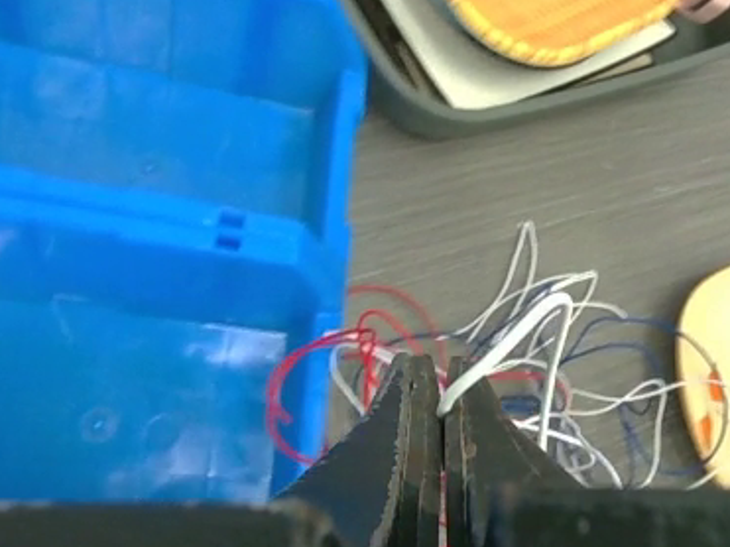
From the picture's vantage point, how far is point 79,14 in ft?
1.456

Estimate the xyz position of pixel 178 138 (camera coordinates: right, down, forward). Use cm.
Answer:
(-11.1, -8.1, 48.2)

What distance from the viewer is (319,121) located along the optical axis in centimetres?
49.7

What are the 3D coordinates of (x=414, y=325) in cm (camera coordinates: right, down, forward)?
(3.1, 3.3, 48.4)

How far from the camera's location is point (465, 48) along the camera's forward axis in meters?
0.524

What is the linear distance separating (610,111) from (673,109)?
6.2 centimetres

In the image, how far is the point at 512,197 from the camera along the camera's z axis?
534mm

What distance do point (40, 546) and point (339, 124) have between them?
43.1cm

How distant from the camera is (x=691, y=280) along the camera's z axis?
1.809 feet

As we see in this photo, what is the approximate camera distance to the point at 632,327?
20.66 inches

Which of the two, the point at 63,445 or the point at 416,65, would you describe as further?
the point at 416,65

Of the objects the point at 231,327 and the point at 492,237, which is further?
the point at 492,237

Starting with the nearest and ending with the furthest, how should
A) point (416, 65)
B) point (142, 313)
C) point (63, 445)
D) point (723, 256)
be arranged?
point (63, 445)
point (142, 313)
point (416, 65)
point (723, 256)

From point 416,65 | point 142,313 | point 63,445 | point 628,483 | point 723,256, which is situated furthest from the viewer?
point 723,256

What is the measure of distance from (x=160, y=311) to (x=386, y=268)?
0.139m

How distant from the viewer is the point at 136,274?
15.22 inches

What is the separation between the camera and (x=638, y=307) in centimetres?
53.1

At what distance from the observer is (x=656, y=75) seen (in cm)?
52.5

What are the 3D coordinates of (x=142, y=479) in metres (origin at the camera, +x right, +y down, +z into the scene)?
(-0.114, 0.107, 0.415)

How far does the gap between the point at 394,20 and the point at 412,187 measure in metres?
0.114

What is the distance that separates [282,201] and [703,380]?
1.009 feet

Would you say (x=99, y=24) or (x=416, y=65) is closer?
(x=99, y=24)

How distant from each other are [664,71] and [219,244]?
0.350 meters
